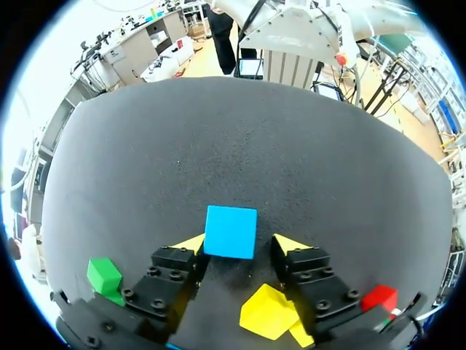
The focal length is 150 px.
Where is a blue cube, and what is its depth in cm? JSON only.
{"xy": [231, 230], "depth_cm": 8.8}
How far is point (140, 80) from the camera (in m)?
1.23
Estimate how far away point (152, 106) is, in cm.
16.9
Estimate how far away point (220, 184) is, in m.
0.13
